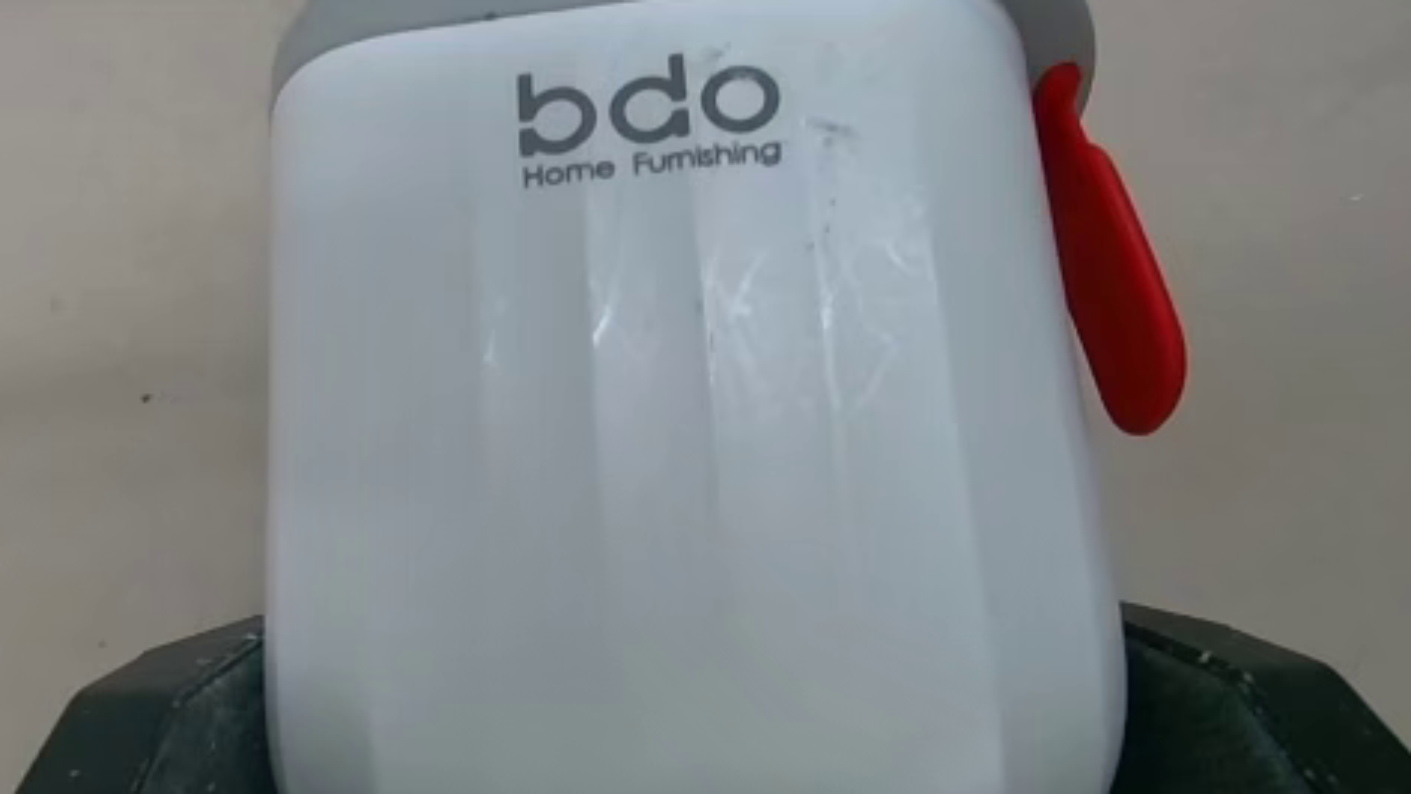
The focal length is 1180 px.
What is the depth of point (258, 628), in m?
0.090
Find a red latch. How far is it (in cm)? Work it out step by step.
Position in the image: (1111, 255)
Edges: (1041, 80), (1163, 423)
Size in the image = sqrt((1163 - 1041)**2 + (423 - 80)**2) = 364 px
True size ~ 3.1 cm
Depth = focal length * true size / size in the image = 1180 * 3.1 / 364 = 10.0 cm
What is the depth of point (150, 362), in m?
0.137
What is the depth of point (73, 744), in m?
0.069
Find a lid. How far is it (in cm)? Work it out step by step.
Position in the image: (684, 508)
Edges: (271, 563), (1088, 461)
Size in the image = sqrt((1088 - 271)**2 + (563 - 461)**2) = 823 px
True size ~ 5.7 cm
Depth = focal length * true size / size in the image = 1180 * 5.7 / 823 = 8.2 cm
